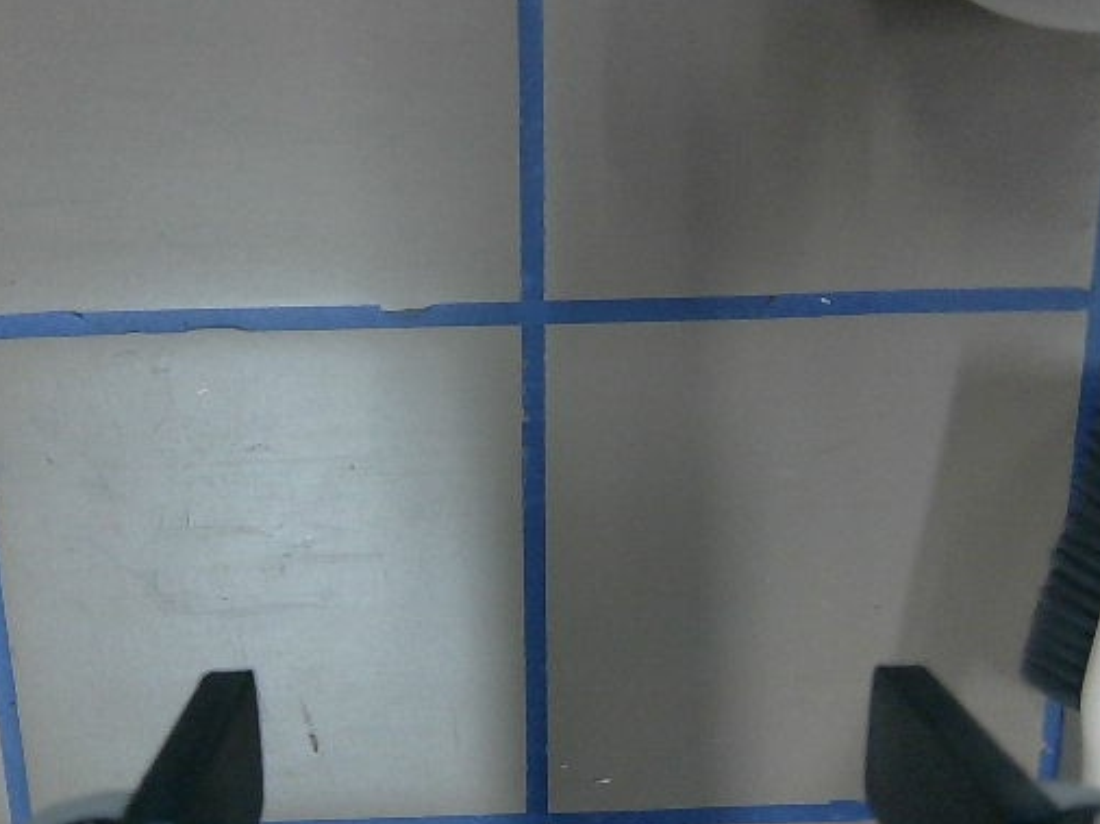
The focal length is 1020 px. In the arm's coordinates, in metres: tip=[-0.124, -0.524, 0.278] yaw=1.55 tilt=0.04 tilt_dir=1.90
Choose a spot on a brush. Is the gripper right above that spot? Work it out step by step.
Brush: at (1098, 638)
Where the gripper would land: (512, 405)
Gap right in the image: about 0.236 m
Gap up in the image: about -0.093 m
Image right, in the arm's axes = (cos(yaw), sin(yaw)) = (cos(1.55), sin(1.55)) = (0.021, 1.000)
Image up, in the arm's axes = (-sin(yaw), cos(yaw)) = (-1.000, 0.021)
Move = gap right * image right + gap up * image up = 0.236 * (0.021, 1.000) + (-0.093) * (-1.000, 0.021) = (0.098, 0.234) m
Goal = tip + move = (-0.124, -0.524) + (0.098, 0.234) = (-0.026, -0.290) m
Distance to move = sqrt(0.098^2 + 0.234^2) = 0.254 m
Lined up (within 0.02 m)? 0.254 >= 0.02, so no
